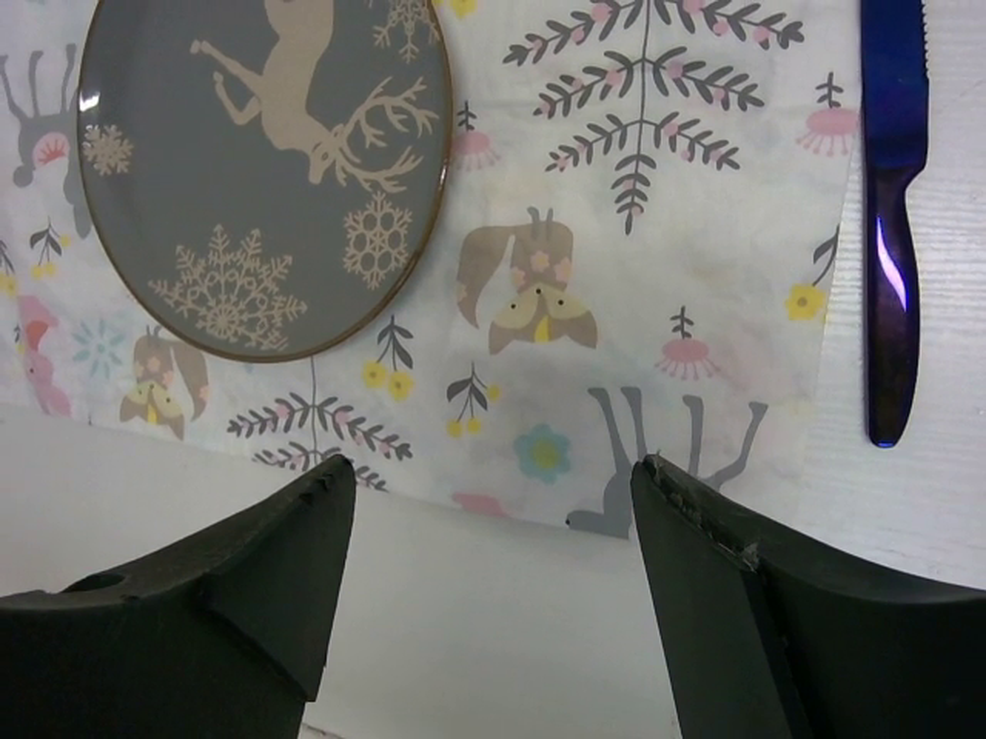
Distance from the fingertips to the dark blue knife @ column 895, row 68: twenty centimetres.
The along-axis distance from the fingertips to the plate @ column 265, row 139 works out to twenty centimetres.
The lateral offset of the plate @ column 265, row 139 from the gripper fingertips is eleven centimetres left.
